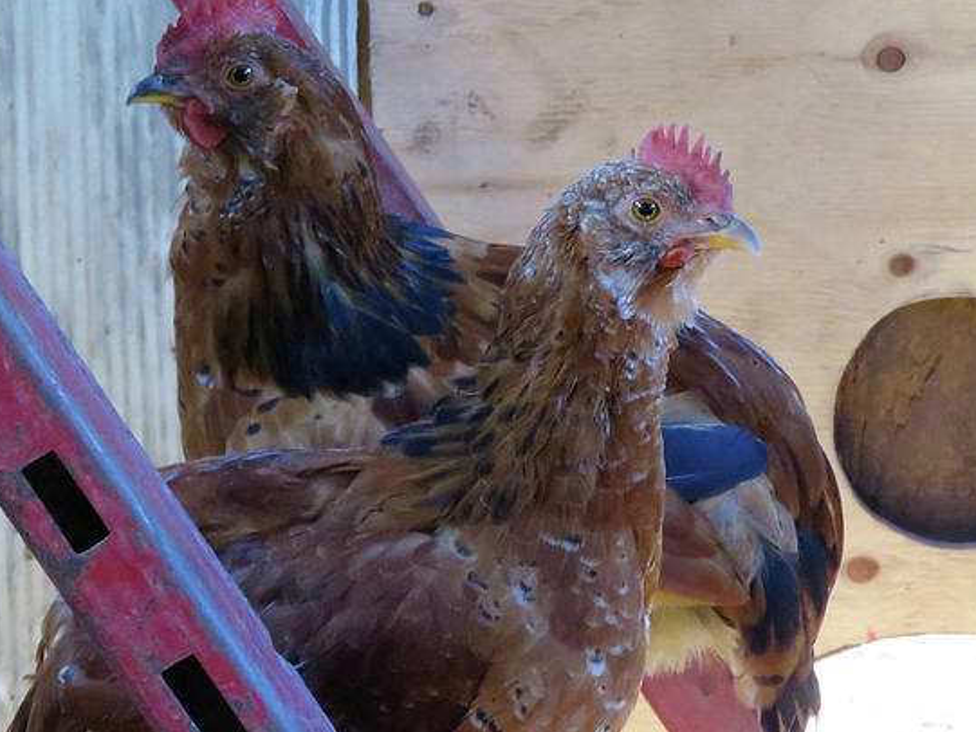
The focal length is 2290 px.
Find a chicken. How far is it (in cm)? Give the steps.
Location: (426, 332)
Edge pixels: (130, 101), (816, 621)
Span in pixels = √((816 − 130)² + (621 − 101)²) = 861 px
Real span ≈ 34.0 cm
Depth = focal length × real span / span in pixels = 2290 × 34.0 / 861 = 90.4 cm
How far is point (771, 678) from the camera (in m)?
0.97
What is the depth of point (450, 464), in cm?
79.3
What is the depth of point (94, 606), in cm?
61.5
